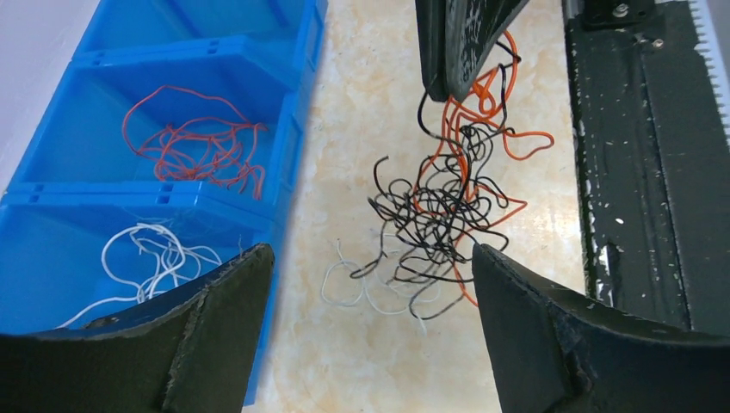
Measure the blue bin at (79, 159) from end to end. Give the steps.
Real size ≈ 25.1 cm
Opposite edges: (48, 106), (303, 137)
Size in the image = √((303 − 48)² + (137 − 106)²) = 257 px
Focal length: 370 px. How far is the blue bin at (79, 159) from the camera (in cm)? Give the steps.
Depth = focal length × real size / size in the image = 370 × 25.1 / 257 = 36.1 cm
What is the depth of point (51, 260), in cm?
35.6
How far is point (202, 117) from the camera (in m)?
0.43
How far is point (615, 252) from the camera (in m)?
0.31
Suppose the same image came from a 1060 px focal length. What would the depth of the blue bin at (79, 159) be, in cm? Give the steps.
Depth = focal length × real size / size in the image = 1060 × 25.1 / 257 = 103.5 cm
